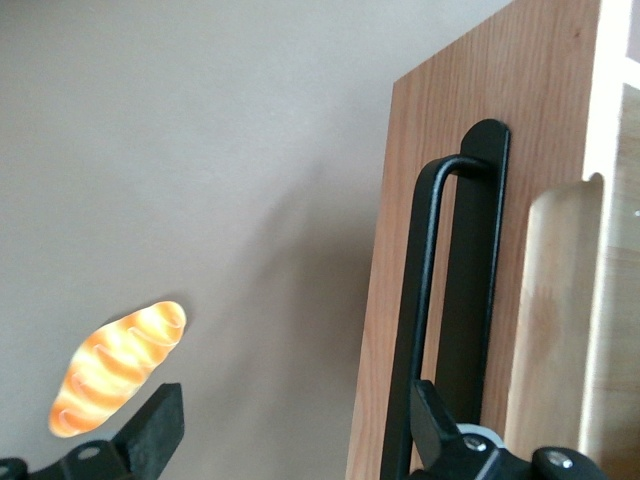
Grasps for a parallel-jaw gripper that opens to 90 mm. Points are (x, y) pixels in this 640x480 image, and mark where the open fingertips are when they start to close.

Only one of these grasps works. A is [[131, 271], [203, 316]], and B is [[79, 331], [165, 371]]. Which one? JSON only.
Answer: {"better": "B", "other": "slips"}

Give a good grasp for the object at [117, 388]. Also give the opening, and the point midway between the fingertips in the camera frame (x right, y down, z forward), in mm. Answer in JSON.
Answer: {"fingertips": [[73, 334], [155, 385]], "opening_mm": 87, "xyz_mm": [-191, 107, 356]}

